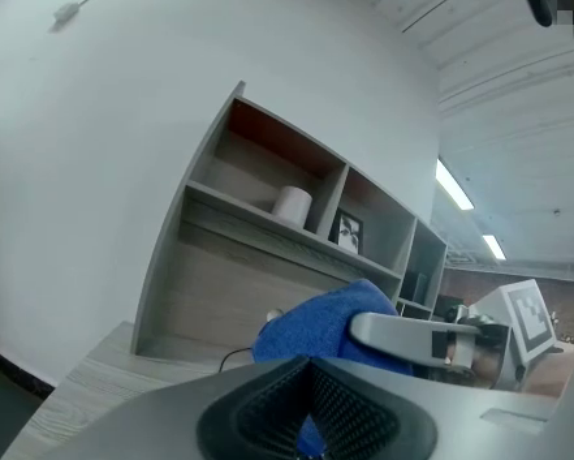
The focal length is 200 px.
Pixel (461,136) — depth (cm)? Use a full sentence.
Relative to the camera, pixel (461,136) sits at a depth of 169.9 centimetres.
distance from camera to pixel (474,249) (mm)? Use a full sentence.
From the lens, pixel (474,249) is about 3305 millimetres away.
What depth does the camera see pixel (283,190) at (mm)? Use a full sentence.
The range from the camera to pixel (283,190) is 477 millimetres.
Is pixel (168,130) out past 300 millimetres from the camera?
Yes
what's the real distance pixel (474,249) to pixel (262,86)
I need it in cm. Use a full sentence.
The vector from pixel (474,249) to pixel (262,86) has a length of 512.7 centimetres.
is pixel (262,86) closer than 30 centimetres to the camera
No
